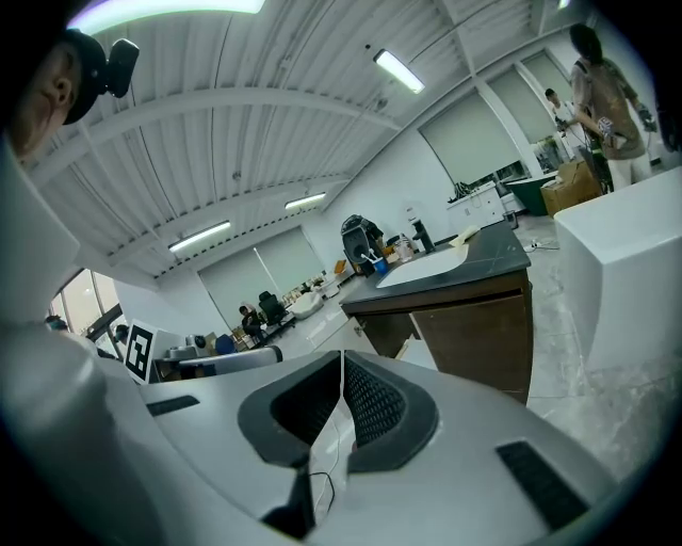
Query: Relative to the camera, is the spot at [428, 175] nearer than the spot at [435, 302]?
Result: No.
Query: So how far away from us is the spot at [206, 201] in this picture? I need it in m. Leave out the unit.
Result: 2.05
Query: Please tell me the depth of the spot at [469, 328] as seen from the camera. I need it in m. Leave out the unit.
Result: 0.43
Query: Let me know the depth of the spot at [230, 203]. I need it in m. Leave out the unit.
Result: 2.43
